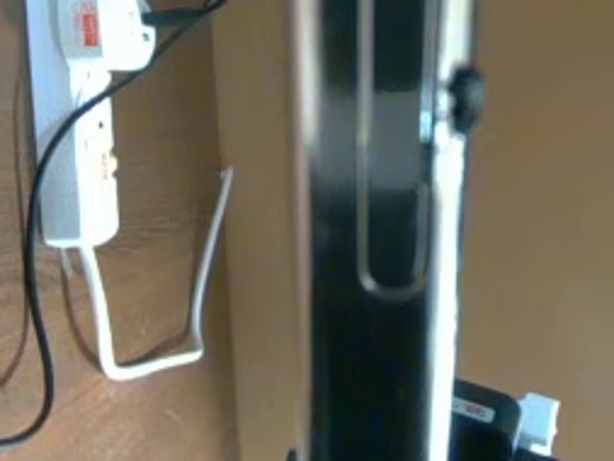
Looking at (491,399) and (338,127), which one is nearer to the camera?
(338,127)

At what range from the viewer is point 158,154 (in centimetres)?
67.2

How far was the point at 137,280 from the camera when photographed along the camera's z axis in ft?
2.013

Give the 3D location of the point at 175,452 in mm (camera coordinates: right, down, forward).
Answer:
(-110, 190, 695)

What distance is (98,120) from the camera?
0.488 m

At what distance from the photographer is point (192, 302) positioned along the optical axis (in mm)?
747

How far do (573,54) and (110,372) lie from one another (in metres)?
0.546

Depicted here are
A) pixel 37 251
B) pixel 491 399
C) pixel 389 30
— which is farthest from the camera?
pixel 37 251

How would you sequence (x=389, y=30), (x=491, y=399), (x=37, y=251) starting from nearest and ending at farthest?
1. (x=389, y=30)
2. (x=491, y=399)
3. (x=37, y=251)

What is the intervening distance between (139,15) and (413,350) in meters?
0.441

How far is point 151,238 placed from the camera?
0.646 meters

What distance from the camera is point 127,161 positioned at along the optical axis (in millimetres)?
603

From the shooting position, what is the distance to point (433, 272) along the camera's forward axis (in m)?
0.057

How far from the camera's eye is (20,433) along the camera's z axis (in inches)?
17.32

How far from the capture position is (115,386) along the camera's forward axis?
1.864 ft

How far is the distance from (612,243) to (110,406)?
1.717 ft

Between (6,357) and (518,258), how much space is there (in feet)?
1.787

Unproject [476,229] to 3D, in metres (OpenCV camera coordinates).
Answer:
(0.181, -0.002, 0.822)

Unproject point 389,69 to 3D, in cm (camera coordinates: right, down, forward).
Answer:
(0.6, -1.1, 5.3)

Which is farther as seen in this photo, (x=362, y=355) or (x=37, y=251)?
(x=37, y=251)

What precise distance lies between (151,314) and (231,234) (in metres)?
0.254

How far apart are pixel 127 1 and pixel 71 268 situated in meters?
0.168
